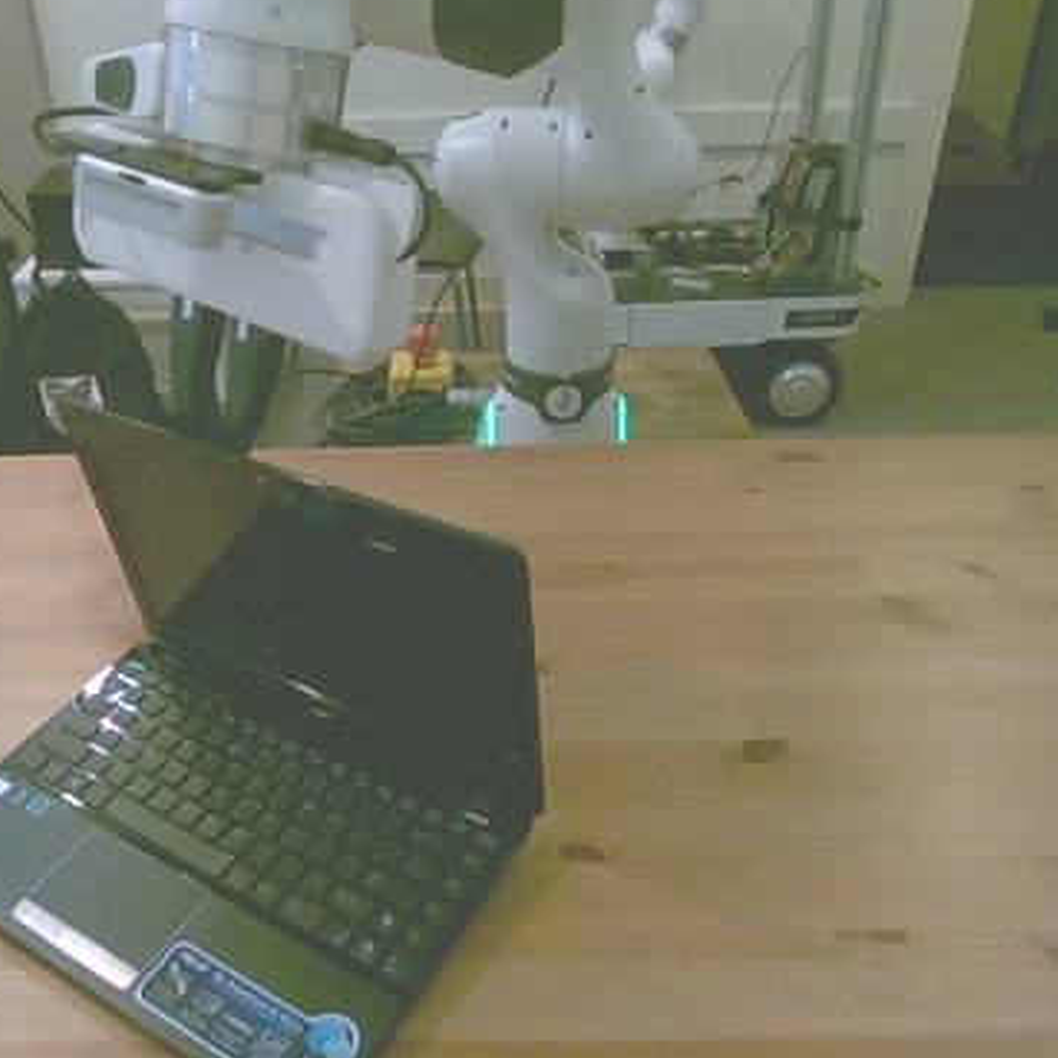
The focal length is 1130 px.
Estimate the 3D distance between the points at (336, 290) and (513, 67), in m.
0.154
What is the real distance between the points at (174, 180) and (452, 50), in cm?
14.9
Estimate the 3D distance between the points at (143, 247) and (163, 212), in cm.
2.3
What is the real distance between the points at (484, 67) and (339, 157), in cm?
10.7
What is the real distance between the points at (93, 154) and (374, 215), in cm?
17.2
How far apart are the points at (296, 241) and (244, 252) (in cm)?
3.1
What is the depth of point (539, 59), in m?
0.554
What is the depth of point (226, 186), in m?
0.512
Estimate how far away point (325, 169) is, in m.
0.506
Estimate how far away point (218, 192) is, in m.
0.532
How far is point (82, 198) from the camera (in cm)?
57.9
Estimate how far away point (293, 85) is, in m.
0.486
